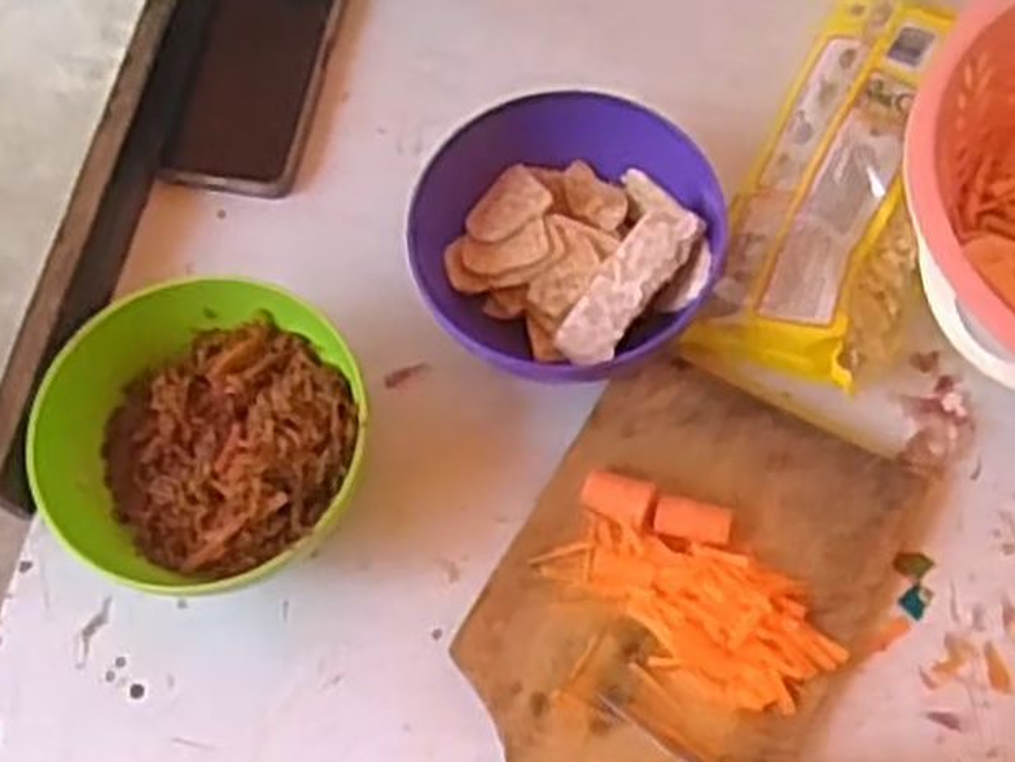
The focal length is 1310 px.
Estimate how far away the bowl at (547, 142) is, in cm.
66.2
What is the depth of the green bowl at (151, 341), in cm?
63.4
